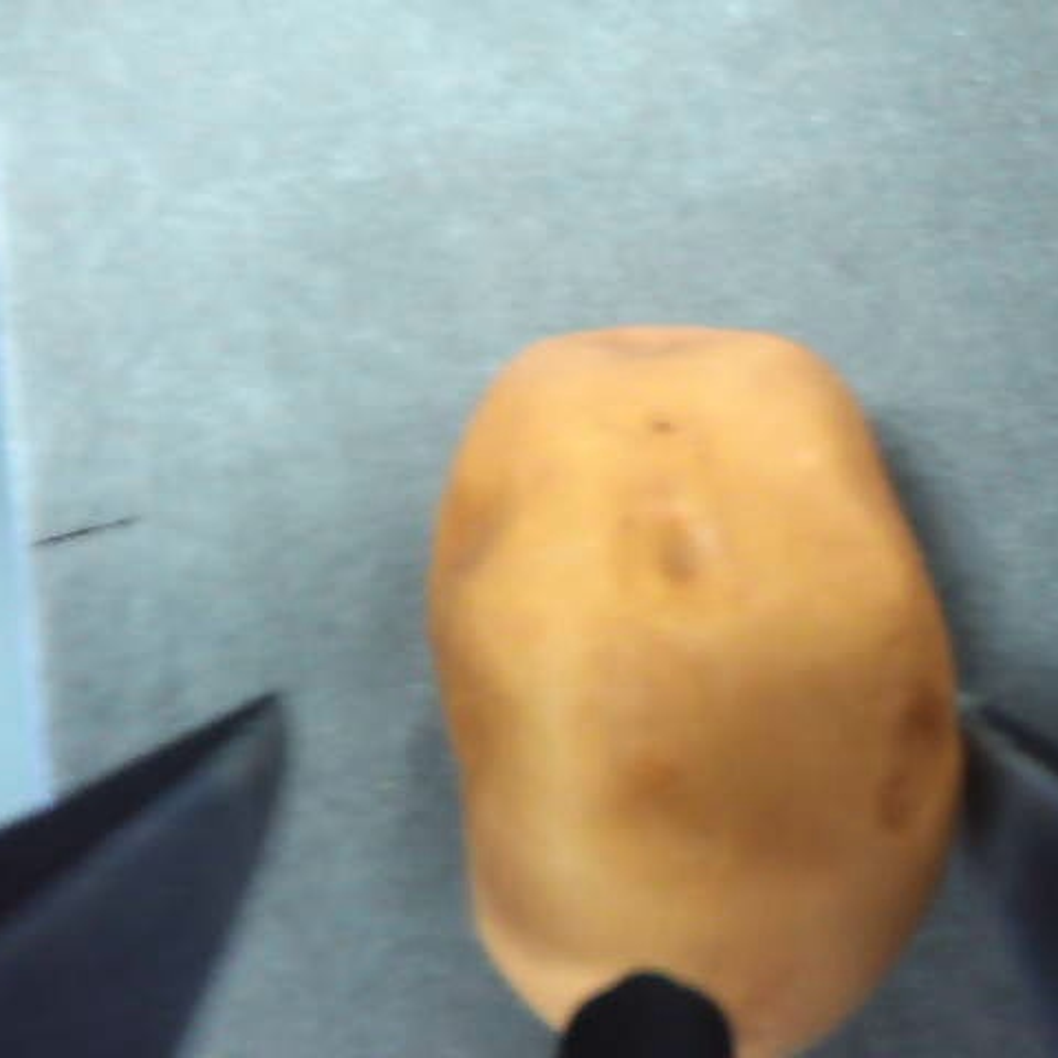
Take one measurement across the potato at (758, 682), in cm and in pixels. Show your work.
Actual span ~ 5.7 cm
Edge pixels: (451, 729), (952, 654)
Apparent span = sqrt((952 - 451)**2 + (729 - 654)**2) = 507 px
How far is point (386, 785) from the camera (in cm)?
16.0
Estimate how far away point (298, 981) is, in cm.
15.4
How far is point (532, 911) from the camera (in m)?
0.101
